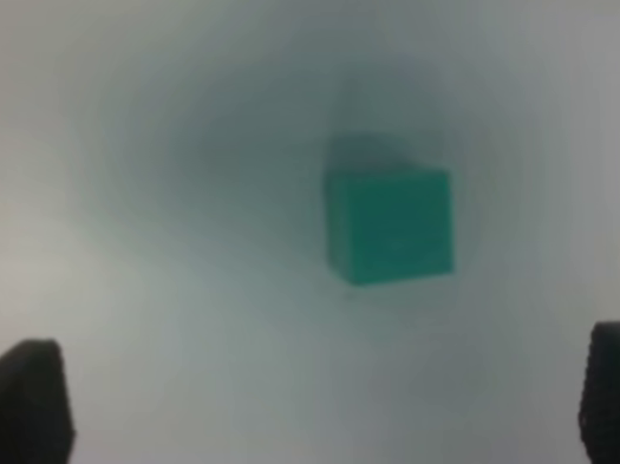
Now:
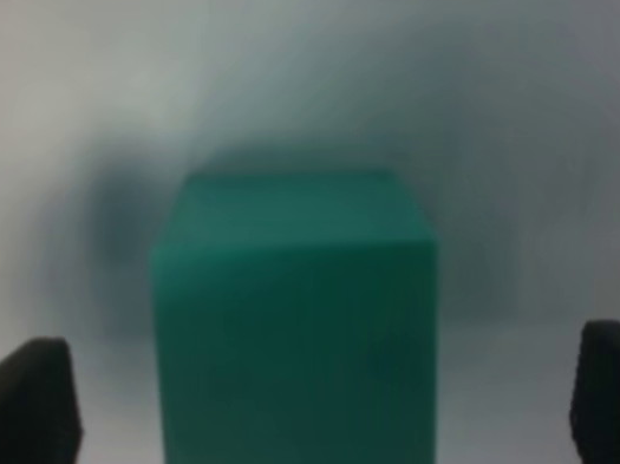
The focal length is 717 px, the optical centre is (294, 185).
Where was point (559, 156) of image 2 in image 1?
[511, 166]
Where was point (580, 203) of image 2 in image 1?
[523, 186]
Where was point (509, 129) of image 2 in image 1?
[489, 155]
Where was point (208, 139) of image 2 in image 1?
[361, 169]
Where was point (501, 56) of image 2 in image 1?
[481, 124]
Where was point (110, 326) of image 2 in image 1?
[321, 261]
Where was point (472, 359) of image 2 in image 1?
[485, 264]
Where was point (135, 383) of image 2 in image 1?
[333, 288]
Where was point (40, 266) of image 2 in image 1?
[290, 233]
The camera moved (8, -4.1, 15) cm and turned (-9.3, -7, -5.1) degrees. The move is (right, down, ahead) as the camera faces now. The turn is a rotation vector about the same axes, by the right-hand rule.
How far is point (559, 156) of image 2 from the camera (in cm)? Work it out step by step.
Same point in image 1: (511, 166)
Lens distortion: small
Corrected for the turn = (511, 166) rotated by (9.3, 7, 5.1) degrees = (622, 69)
Shift in y = 69 - 156 = -87 px
Pixels from centre = 69 - 185 = -116 px
Depth = (focal length * move down - pixels from centre * move ahead) / shift = (717 * (-4.1) - (-116) * 15) / (-87) = (-2939.7 - (-1740)) / (-87) = -1199.7 / (-87) = 13.8 cm
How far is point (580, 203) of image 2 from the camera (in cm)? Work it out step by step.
Same point in image 1: (523, 186)
Lens distortion: small
Corrected for the turn = (523, 186) rotated by (9.3, 7, 5.1) degrees = (632, 92)
Shift in y = 92 - 203 = -111 px
Pixels from centre = 92 - 185 = -93 px
Depth = (focal length * move down - pixels from centre * move ahead) / shift = (717 * (-4.1) - (-93) * 15) / (-111) = (-2939.7 - (-1395)) / (-111) = -1544.7 / (-111) = 13.9 cm
